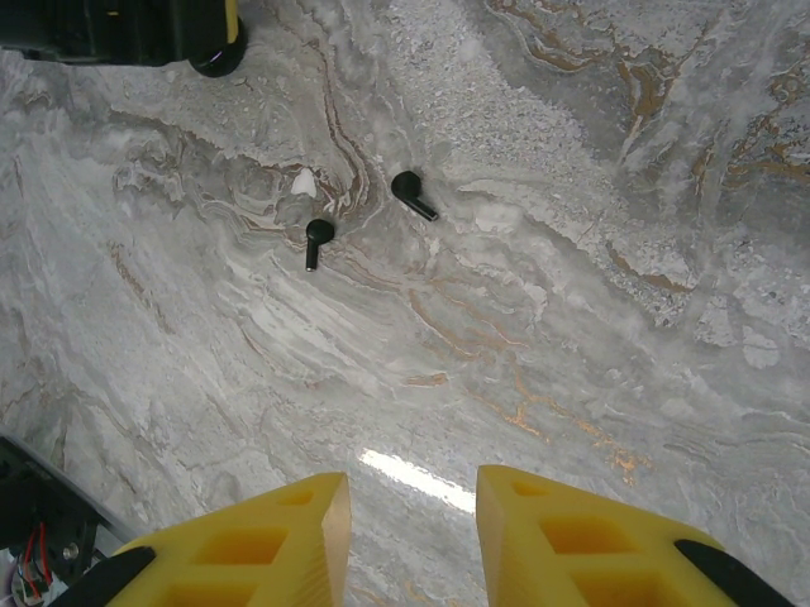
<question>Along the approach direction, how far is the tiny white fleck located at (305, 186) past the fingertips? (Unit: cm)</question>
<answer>Approx. 24.6 cm.</answer>
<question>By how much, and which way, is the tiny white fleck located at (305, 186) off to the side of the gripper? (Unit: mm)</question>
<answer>Left: 66 mm.</answer>
